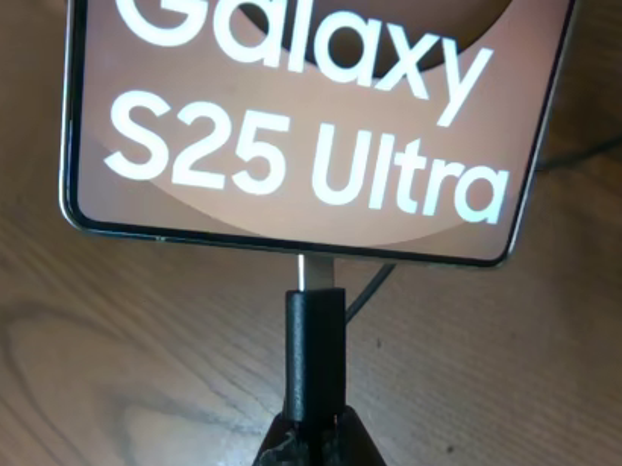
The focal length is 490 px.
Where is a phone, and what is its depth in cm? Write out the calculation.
Pixel: (298, 126)
Edges: (62, 132), (540, 132)
Apparent span = 540 - 62 = 478 px
True span ≈ 7.3 cm
Distance = focal length · true span / apparent span = 490 · 7.3 / 478 = 7.5 cm
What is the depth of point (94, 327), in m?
0.32
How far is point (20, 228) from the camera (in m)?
0.35
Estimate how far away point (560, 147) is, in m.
0.26
